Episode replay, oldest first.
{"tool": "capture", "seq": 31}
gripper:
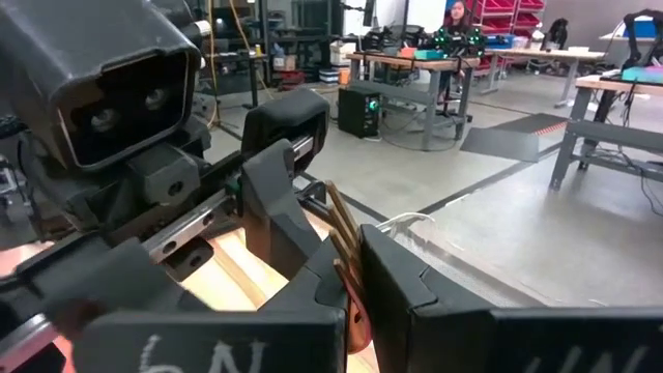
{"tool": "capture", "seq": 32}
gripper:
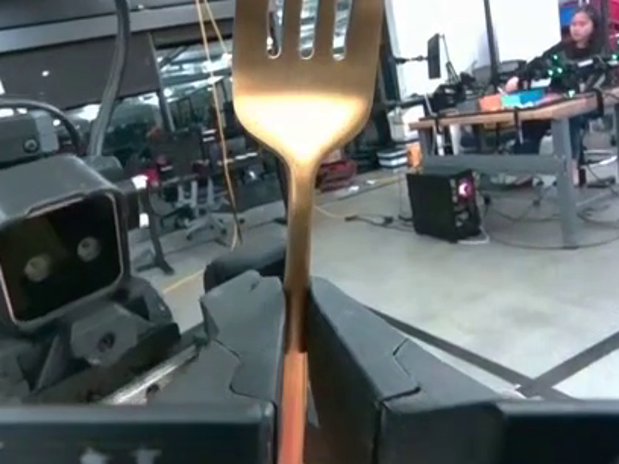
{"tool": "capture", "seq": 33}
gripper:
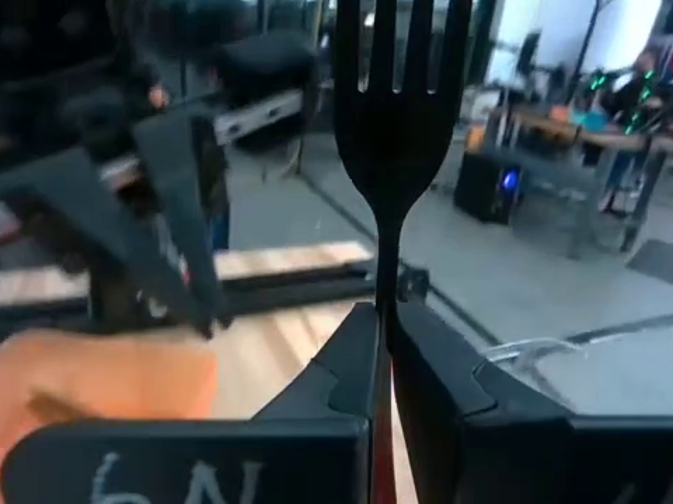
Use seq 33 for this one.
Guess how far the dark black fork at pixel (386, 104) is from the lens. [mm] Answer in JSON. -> {"value_mm": 96}
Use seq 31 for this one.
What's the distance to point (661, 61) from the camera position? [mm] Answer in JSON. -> {"value_mm": 2418}
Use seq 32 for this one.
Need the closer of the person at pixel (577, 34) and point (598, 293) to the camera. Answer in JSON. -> {"value": "point (598, 293)"}
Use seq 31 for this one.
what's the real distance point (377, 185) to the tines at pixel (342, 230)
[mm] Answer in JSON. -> {"value_mm": 2582}
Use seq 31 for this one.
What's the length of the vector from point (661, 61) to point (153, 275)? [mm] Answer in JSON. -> {"value_mm": 3492}
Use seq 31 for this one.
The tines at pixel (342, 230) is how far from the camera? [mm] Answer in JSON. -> {"value_mm": 92}
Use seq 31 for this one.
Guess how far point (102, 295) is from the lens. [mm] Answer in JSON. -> {"value_mm": 101}
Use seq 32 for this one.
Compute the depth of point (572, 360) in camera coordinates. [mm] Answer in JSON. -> {"value_mm": 2008}
